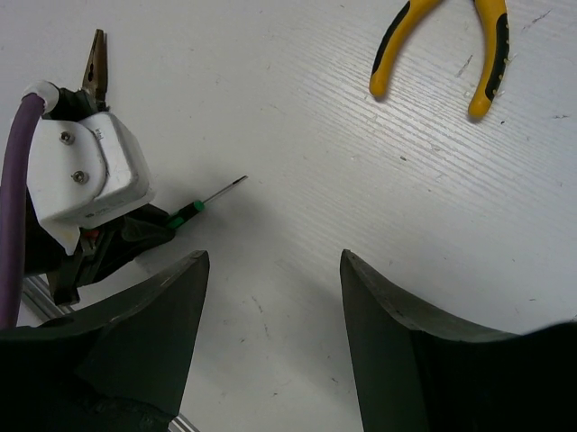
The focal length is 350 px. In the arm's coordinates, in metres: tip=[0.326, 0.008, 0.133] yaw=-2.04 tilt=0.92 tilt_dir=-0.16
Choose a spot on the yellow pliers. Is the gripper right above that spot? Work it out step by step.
Yellow pliers: at (499, 49)
Spot straight below the gripper: (341, 239)
Offset right in the image ≈ 0.099 m
Offset up in the image ≈ 0.116 m
Image right, in the arm's axes = (cos(yaw), sin(yaw)) = (cos(-2.04), sin(-2.04)) = (-0.452, -0.892)
Image up, in the arm's axes = (-sin(yaw), cos(yaw)) = (0.892, -0.452)
Move = offset right * image right + offset up * image up = 0.099 * (-0.452, -0.892) + 0.116 * (0.892, -0.452) = (0.059, -0.141) m
New position = tip + move = (0.326, 0.008) + (0.059, -0.141) = (0.385, -0.133) m
Length of the move = sqrt(0.059^2 + (-0.141)^2) = 0.153 m
Lined up (within 0.02 m)? 0.153 >= 0.02, so no
